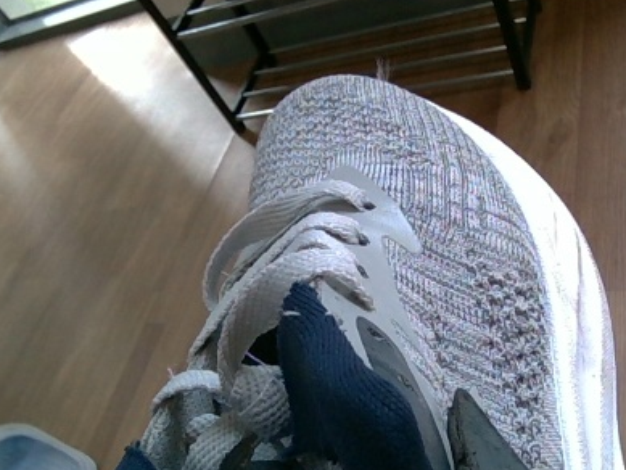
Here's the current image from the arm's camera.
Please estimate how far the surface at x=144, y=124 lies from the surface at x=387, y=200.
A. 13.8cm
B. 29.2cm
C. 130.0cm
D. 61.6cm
C. 130.0cm
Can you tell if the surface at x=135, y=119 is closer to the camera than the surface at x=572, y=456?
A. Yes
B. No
B. No
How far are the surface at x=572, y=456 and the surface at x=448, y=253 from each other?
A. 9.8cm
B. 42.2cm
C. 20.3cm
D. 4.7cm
D. 4.7cm
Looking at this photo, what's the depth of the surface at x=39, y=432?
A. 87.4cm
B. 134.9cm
A. 87.4cm
